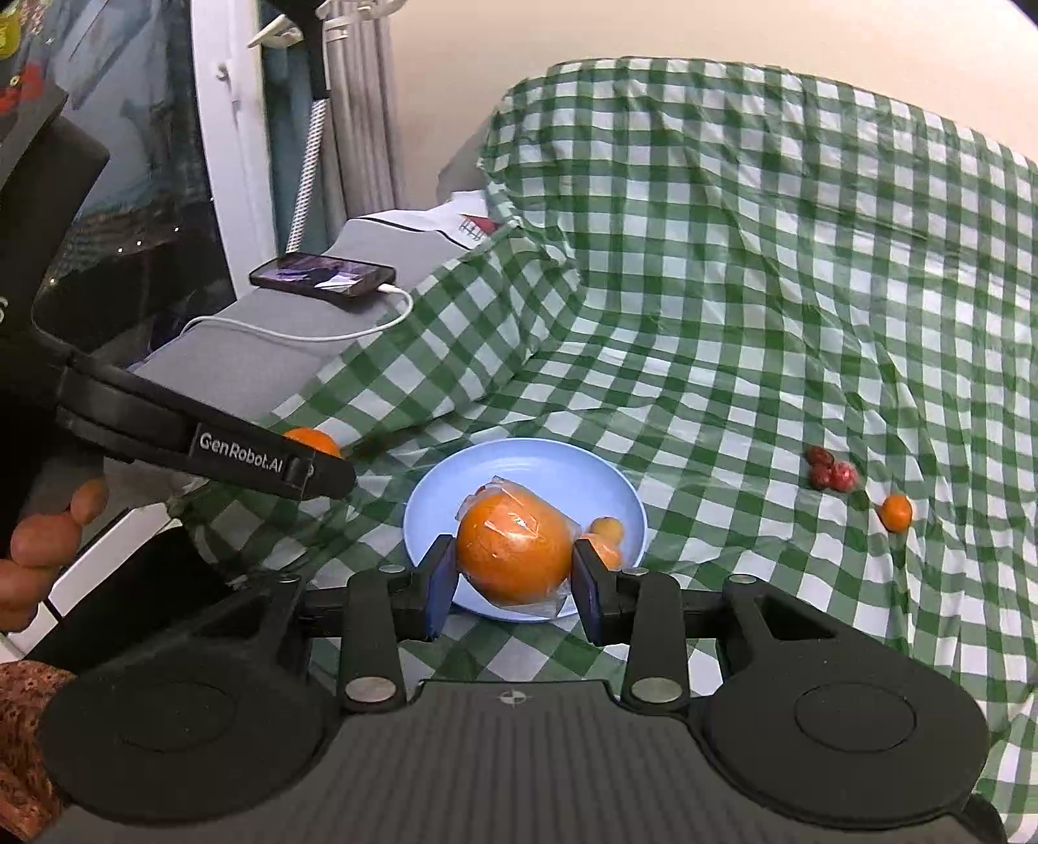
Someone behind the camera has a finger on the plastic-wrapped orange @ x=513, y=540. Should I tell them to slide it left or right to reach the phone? left
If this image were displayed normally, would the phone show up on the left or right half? left
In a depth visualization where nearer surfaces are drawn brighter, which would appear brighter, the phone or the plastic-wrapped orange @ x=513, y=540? the plastic-wrapped orange
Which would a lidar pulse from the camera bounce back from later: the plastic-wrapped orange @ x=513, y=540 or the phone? the phone
